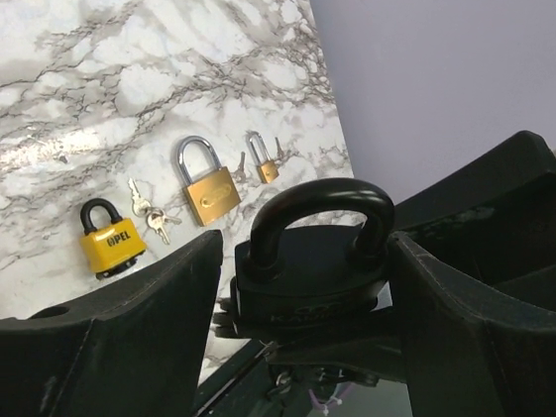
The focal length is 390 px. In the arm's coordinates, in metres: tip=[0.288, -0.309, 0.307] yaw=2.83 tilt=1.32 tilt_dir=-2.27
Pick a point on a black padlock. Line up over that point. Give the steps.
Black padlock: at (302, 278)
Spot straight below the gripper: (19, 262)
Gap right in the image ≈ -0.017 m (as if seen from straight overhead; perspective puts the point's pixel right of the landing spot)
Gap up in the image ≈ -0.015 m
Image right, in the arm's axes = (cos(yaw), sin(yaw)) = (cos(2.83), sin(2.83)) = (-0.952, 0.307)
Image up, in the arm's axes = (-sin(yaw), cos(yaw)) = (-0.307, -0.952)
Move = gap right × image right + gap up × image up = -0.017 × (-0.952, 0.307) + (-0.015) × (-0.307, -0.952) = (0.021, 0.009) m
New position = tip + move = (0.288, -0.309) + (0.021, 0.009) = (0.309, -0.300) m
Length of the move = √(0.021² + 0.009²) = 0.023 m
Lined up before moving (within 0.02 m)? 0.023 ≥ 0.02, so no
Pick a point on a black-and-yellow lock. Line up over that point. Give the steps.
Black-and-yellow lock: at (113, 247)
Spot straight below the gripper: (19, 262)
Gap right in the image ≈ 0.059 m
Gap up in the image ≈ 0.015 m
Image right, in the arm's axes = (cos(yaw), sin(yaw)) = (cos(2.83), sin(2.83)) = (-0.952, 0.307)
Image up, in the arm's axes = (-sin(yaw), cos(yaw)) = (-0.307, -0.952)
Move = gap right × image right + gap up × image up = 0.059 × (-0.952, 0.307) + 0.015 × (-0.307, -0.952) = (-0.061, 0.004) m
New position = tip + move = (0.288, -0.309) + (-0.061, 0.004) = (0.227, -0.305) m
Length of the move = √((-0.061)² + 0.004²) = 0.061 m
Lined up before moving (within 0.02 m)? 0.061 ≥ 0.02, so no
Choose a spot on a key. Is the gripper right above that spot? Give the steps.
Key: at (142, 204)
Spot straight below the gripper: (19, 262)
Gap right in the image ≈ 0.098 m
Gap up in the image ≈ 0.064 m
Image right, in the arm's axes = (cos(yaw), sin(yaw)) = (cos(2.83), sin(2.83)) = (-0.952, 0.307)
Image up, in the arm's axes = (-sin(yaw), cos(yaw)) = (-0.307, -0.952)
Move = gap right × image right + gap up × image up = 0.098 × (-0.952, 0.307) + 0.064 × (-0.307, -0.952) = (-0.113, -0.031) m
New position = tip + move = (0.288, -0.309) + (-0.113, -0.031) = (0.175, -0.340) m
Length of the move = √((-0.113)² + (-0.031)²) = 0.117 m
Lined up (within 0.02 m)? 0.117 ≥ 0.02, so no
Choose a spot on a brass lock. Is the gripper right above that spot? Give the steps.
Brass lock: at (212, 195)
Spot straight below the gripper: (19, 262)
Gap right in the image ≈ 0.176 m
Gap up in the image ≈ 0.086 m
Image right, in the arm's axes = (cos(yaw), sin(yaw)) = (cos(2.83), sin(2.83)) = (-0.952, 0.307)
Image up, in the arm's axes = (-sin(yaw), cos(yaw)) = (-0.307, -0.952)
Move = gap right × image right + gap up × image up = 0.176 × (-0.952, 0.307) + 0.086 × (-0.307, -0.952) = (-0.194, -0.028) m
New position = tip + move = (0.288, -0.309) + (-0.194, -0.028) = (0.094, -0.337) m
Length of the move = √((-0.194)² + (-0.028)²) = 0.196 m
Lined up (within 0.02 m)? 0.196 ≥ 0.02, so no
